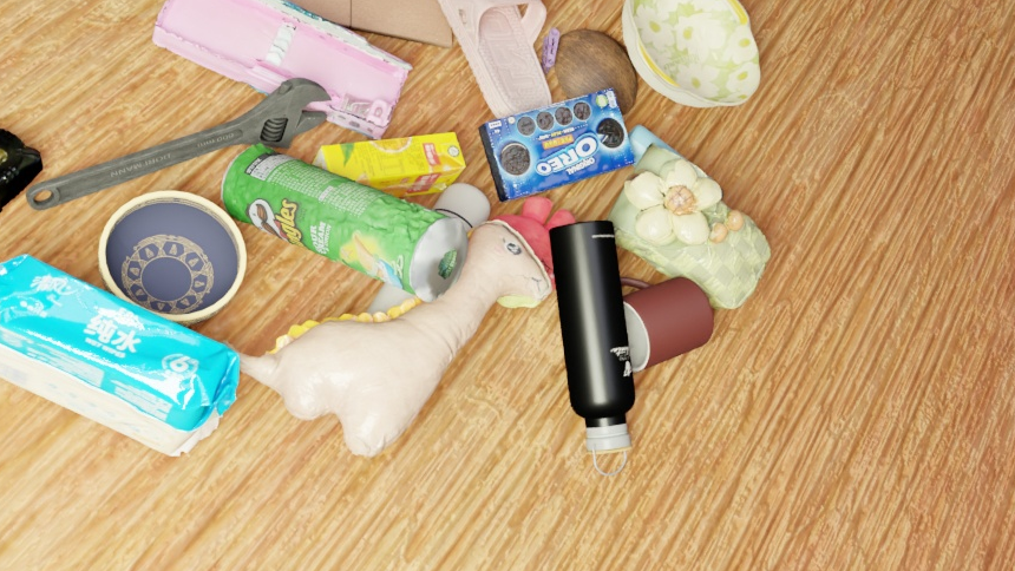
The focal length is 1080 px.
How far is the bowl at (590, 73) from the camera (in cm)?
118.8
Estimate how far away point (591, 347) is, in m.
0.970
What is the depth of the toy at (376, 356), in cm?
89.8
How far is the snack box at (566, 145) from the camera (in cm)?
109.2
